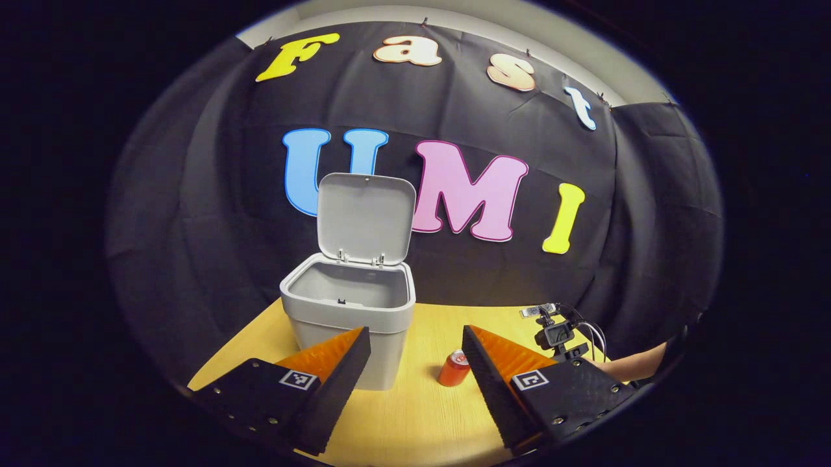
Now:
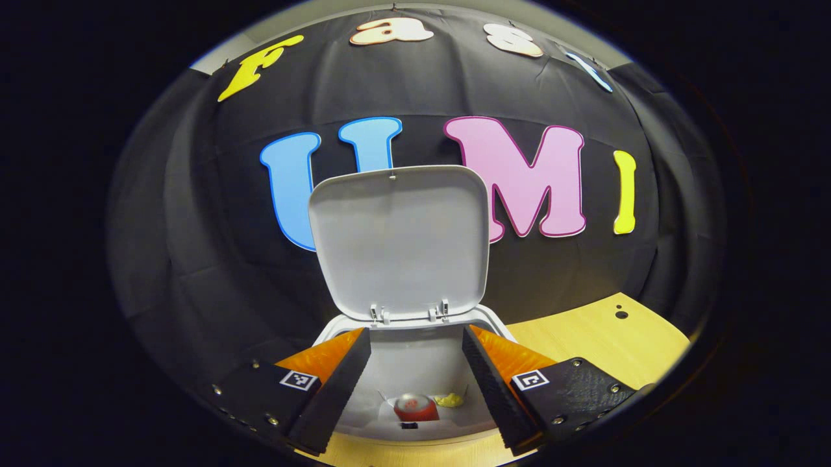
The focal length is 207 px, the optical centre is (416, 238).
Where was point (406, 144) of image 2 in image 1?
[387, 153]
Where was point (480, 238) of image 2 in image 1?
[408, 225]
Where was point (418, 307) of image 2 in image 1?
[366, 256]
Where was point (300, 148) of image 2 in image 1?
[315, 140]
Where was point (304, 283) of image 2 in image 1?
[291, 239]
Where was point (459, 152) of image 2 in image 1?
[422, 165]
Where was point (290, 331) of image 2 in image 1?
[264, 281]
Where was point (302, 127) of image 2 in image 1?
[319, 124]
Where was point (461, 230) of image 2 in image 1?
[397, 215]
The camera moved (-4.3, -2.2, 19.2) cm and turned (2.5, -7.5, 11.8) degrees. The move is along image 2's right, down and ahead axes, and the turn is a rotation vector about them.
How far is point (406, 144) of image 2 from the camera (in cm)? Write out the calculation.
Same point in image 1: (387, 153)
Lens distortion: too large to triangulate
Estimated depth ≈ 39.2 cm
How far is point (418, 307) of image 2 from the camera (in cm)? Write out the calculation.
Same point in image 1: (366, 256)
Lens distortion: too large to triangulate
Estimated depth ≈ 25.5 cm
